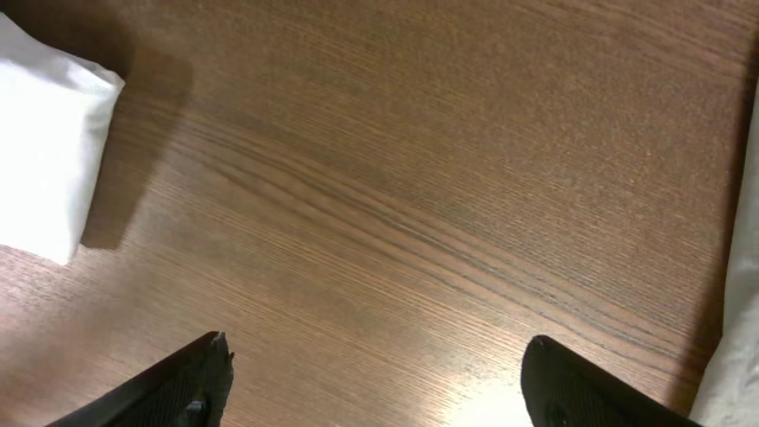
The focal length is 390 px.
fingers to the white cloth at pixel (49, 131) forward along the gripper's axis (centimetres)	16.5
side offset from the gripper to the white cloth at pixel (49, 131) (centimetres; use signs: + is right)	-20.6
